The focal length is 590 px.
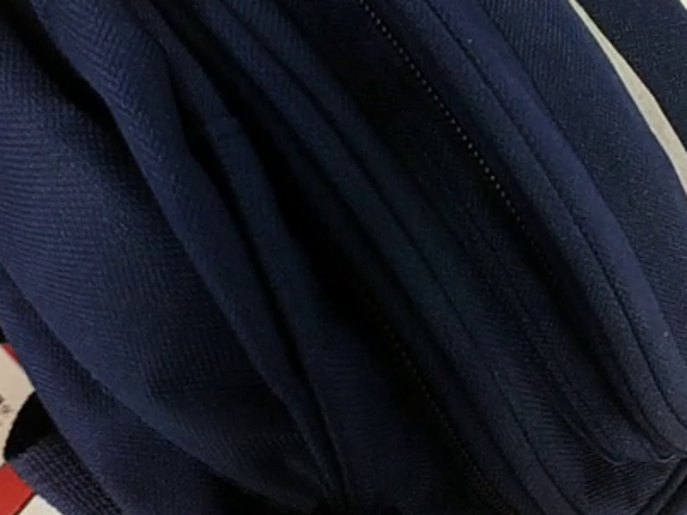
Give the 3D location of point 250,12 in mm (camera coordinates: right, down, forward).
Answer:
(-16, -40, 90)

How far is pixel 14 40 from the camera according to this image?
7.5 cm

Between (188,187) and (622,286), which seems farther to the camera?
(622,286)

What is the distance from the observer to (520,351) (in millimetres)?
102

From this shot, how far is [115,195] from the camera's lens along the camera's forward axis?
3.07 inches

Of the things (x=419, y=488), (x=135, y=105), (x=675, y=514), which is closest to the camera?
(x=135, y=105)

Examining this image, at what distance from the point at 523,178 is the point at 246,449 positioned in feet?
0.213

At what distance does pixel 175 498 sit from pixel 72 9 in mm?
81

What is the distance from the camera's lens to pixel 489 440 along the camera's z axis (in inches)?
3.93

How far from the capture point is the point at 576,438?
0.104 meters

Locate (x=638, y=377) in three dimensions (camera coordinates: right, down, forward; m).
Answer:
(0.056, 0.023, 0.101)

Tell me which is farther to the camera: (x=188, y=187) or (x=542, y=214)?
(x=542, y=214)

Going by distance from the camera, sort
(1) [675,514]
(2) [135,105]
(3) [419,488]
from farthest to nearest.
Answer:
(1) [675,514]
(3) [419,488]
(2) [135,105]

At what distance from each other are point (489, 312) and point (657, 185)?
0.151 feet

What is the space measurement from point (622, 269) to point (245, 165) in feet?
0.230

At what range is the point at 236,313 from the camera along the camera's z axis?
8.3 cm

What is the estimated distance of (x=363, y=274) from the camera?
9.8 cm

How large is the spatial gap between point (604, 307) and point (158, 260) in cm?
7.7

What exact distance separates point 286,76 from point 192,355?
4.6 centimetres

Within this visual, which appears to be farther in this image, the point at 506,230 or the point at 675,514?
the point at 675,514

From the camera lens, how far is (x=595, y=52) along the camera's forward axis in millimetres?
110

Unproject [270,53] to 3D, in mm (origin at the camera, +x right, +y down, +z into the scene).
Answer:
(-12, -33, 92)

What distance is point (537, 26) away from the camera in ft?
0.351
